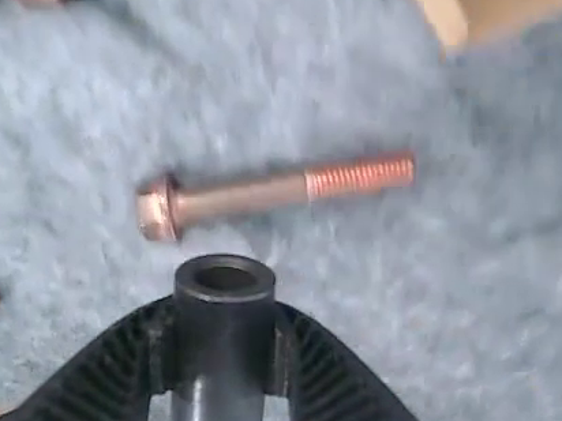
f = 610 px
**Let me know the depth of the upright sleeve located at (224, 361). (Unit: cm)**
10.9 centimetres.

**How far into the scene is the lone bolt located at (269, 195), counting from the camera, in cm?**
16.7 centimetres.

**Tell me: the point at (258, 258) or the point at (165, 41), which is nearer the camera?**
The point at (165, 41).

